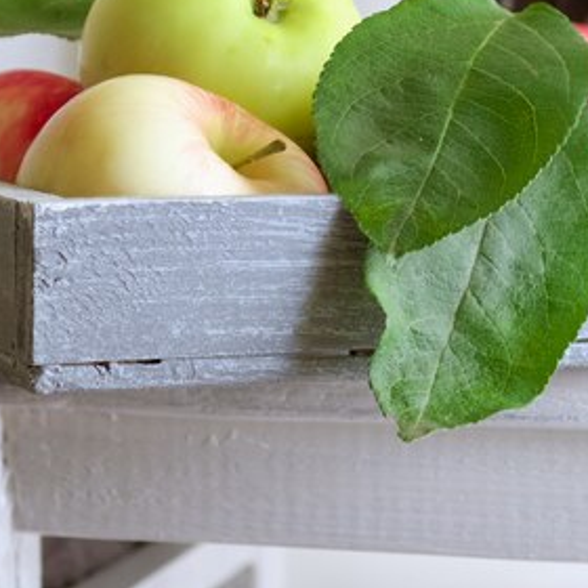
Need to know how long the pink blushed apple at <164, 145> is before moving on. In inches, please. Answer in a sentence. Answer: I'd put the pink blushed apple at <164, 145> at 2.7 in.
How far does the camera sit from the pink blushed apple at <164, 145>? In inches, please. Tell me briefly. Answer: 26.3 in, roughly.
